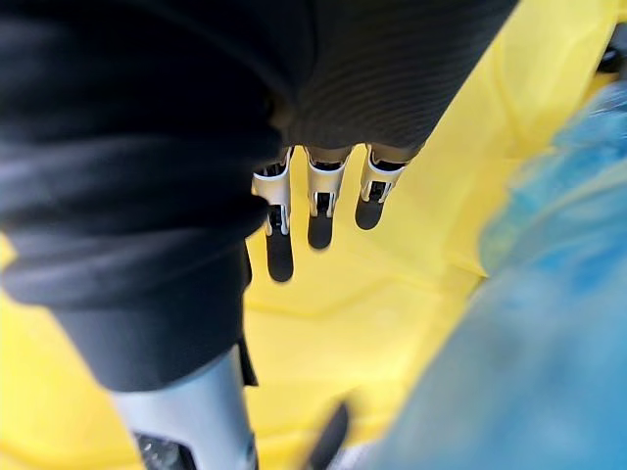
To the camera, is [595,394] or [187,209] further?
[595,394]

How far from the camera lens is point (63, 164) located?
0.130 ft

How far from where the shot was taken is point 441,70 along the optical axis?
0.060 meters

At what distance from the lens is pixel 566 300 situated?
0.500 feet

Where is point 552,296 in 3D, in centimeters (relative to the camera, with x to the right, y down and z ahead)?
(13.0, 2.6, 15.5)

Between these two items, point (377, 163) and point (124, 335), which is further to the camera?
point (377, 163)

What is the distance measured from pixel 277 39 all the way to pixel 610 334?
17.0cm

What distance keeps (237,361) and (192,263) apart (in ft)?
0.092

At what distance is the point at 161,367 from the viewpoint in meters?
0.055

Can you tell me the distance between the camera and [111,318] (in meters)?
0.050

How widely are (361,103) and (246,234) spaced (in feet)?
0.131

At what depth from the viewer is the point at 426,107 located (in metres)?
0.071

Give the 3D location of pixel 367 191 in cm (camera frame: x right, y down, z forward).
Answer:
(3.0, -2.6, 14.1)

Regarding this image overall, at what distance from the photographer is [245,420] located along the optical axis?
0.071 meters

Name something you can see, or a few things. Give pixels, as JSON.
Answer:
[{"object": "bag", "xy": [528, 333]}, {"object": "lid", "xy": [392, 295]}]

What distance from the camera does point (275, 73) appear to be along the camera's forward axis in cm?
5.0

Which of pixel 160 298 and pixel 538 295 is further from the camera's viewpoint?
pixel 538 295
